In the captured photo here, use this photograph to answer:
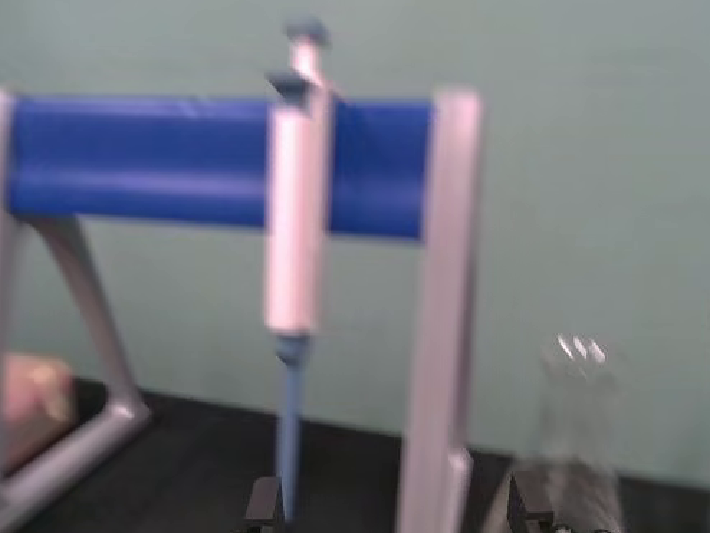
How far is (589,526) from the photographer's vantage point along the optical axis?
266 millimetres

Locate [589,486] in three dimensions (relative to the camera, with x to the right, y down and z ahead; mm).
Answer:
(115, 108, 269)

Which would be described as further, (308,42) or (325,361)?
(325,361)

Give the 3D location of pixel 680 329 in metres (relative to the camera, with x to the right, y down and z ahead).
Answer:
(0.356, 0.069, 0.608)

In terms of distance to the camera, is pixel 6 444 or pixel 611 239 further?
pixel 611 239

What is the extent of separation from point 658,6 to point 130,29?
0.606 m

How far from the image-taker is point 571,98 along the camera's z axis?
585 millimetres

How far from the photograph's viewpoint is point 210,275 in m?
0.804

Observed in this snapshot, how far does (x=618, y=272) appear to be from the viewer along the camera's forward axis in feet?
2.012

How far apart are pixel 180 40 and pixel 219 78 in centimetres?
6.7

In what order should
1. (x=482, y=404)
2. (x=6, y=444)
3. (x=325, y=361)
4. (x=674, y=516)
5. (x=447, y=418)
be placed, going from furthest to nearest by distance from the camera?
(x=325, y=361) → (x=482, y=404) → (x=6, y=444) → (x=674, y=516) → (x=447, y=418)

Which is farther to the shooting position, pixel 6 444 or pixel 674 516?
pixel 6 444

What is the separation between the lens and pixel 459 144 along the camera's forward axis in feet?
0.866

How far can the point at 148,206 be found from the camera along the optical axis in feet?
1.047

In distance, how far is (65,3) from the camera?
0.751m

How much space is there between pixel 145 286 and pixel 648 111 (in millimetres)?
693

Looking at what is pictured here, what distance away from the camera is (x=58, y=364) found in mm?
482

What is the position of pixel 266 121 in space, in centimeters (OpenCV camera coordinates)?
(-4.6, -7.5, 29.7)

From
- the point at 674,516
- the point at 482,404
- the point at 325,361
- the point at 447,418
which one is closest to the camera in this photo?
the point at 447,418

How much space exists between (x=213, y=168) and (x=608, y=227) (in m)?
0.458

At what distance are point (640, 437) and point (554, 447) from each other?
0.462 m

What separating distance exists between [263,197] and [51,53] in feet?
2.149

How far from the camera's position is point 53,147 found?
0.336 meters
